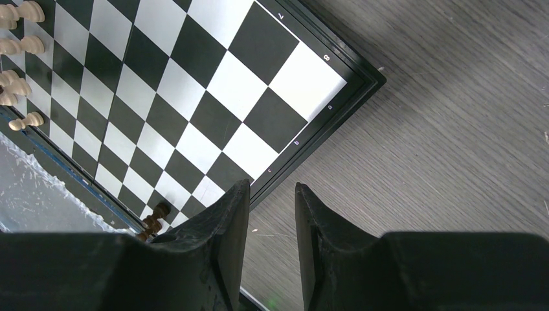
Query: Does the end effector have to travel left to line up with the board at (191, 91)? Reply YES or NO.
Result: YES
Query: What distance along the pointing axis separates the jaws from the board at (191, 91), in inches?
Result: roughly 3.5in
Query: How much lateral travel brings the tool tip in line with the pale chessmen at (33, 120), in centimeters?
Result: left: 27.0cm
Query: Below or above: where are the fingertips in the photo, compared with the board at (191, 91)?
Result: below
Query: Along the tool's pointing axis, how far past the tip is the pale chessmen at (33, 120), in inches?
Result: roughly 5.7in
